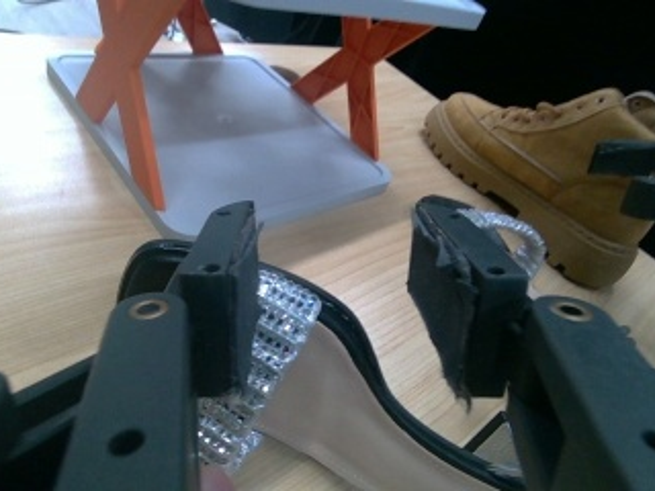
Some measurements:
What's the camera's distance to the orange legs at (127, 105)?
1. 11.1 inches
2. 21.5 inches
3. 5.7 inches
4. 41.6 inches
1. 11.1 inches
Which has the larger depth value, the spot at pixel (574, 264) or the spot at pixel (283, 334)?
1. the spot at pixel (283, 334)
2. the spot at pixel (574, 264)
2. the spot at pixel (574, 264)
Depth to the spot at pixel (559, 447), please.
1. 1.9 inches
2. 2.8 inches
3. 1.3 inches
2. 2.8 inches
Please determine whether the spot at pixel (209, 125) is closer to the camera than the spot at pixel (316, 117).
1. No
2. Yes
2. Yes
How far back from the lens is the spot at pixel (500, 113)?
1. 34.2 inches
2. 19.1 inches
2. 19.1 inches
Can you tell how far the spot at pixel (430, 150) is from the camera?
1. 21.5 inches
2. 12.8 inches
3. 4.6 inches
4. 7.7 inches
1. 21.5 inches
